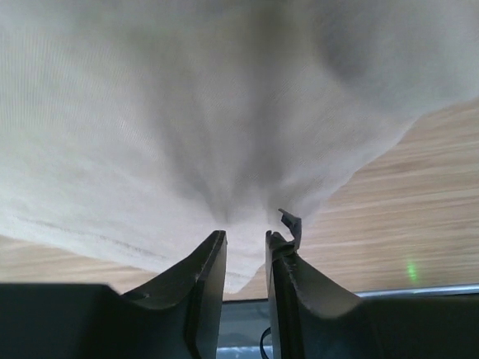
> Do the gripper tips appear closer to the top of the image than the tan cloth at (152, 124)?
No
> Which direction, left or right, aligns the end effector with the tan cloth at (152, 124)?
Left
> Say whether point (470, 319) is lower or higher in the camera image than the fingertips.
Lower
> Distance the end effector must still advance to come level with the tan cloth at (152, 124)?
0.012 meters
